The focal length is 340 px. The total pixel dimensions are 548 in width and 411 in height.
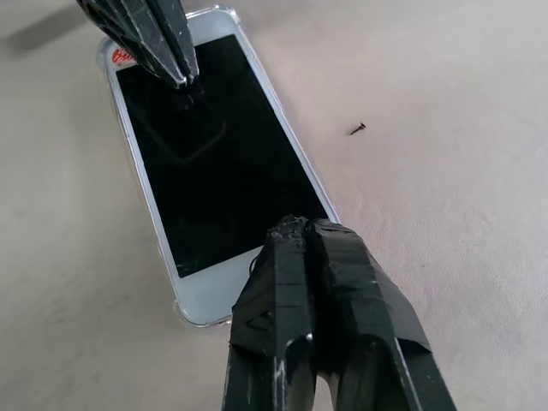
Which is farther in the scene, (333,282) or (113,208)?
(113,208)

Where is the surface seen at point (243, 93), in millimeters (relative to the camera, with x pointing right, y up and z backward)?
(-10, 45, -136)

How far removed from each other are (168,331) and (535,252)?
0.409 feet

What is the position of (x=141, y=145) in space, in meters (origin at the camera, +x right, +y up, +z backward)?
(-0.048, 0.023, -0.127)

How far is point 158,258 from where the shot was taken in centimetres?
11.5

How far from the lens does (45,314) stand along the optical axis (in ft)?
0.364

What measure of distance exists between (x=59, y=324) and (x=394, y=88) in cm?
14.8

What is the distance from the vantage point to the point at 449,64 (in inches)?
5.35

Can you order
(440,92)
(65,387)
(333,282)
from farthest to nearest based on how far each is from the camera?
(440,92) > (65,387) > (333,282)

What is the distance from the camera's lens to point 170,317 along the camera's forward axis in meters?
0.109

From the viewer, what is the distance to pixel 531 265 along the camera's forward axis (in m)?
0.111

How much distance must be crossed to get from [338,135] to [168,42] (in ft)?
0.232

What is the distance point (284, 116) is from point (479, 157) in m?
0.074

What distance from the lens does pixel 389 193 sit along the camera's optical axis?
0.391 feet

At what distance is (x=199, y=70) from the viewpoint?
0.137 m

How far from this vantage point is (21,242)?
0.118 meters

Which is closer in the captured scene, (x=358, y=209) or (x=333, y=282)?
(x=333, y=282)

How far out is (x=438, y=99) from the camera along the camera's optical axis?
131mm

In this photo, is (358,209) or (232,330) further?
(358,209)

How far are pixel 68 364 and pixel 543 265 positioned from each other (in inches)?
6.23

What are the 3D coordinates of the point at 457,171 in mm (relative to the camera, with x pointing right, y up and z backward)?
(68, 12, -122)

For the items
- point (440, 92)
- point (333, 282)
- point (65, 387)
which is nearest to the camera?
point (333, 282)

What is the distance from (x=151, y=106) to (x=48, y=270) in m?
0.070
